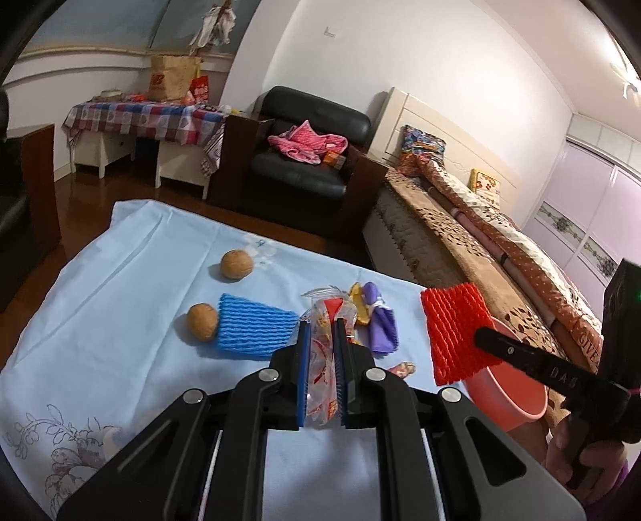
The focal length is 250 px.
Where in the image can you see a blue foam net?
(252, 331)

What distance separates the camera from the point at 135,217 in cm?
26.3

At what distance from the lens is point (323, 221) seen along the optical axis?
1.396 metres

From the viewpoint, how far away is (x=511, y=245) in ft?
2.337

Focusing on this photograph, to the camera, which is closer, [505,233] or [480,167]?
[505,233]

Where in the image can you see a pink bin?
[517, 397]

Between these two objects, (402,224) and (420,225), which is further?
(402,224)

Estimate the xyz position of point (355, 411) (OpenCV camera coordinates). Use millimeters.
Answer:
(10, 45, 65)

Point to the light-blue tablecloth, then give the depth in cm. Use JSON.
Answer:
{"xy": [120, 289], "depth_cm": 19.8}

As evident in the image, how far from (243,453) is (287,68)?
6.741 feet

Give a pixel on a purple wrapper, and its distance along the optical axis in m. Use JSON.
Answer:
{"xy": [383, 325], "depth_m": 0.286}

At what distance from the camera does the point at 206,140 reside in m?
1.111

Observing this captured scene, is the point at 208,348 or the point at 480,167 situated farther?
the point at 480,167

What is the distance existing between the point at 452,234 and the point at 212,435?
935mm

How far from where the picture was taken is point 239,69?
132.0 centimetres

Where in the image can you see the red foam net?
[457,329]

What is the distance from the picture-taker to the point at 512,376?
0.344 m

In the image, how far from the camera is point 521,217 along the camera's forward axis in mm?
2222

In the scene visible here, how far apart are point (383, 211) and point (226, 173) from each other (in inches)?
34.42

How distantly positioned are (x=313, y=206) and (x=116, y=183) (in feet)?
4.392

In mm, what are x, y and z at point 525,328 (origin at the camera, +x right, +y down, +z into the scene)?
(507, 159, 442)

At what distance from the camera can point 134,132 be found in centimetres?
97.9
